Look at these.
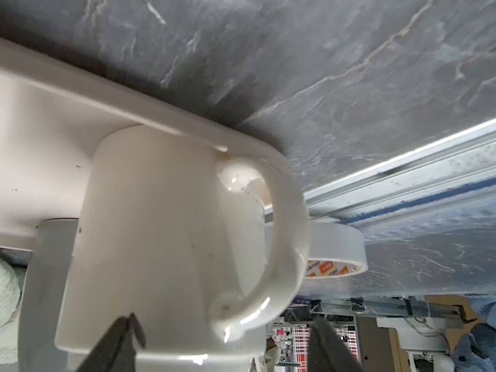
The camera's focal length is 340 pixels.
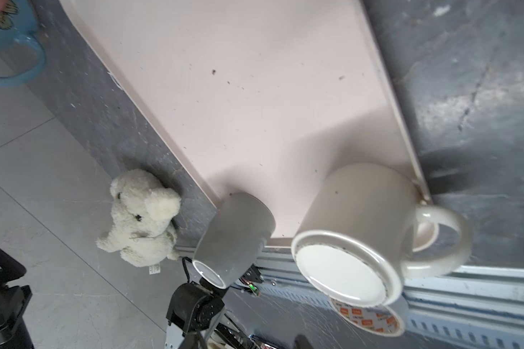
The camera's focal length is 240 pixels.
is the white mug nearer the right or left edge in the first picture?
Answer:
left
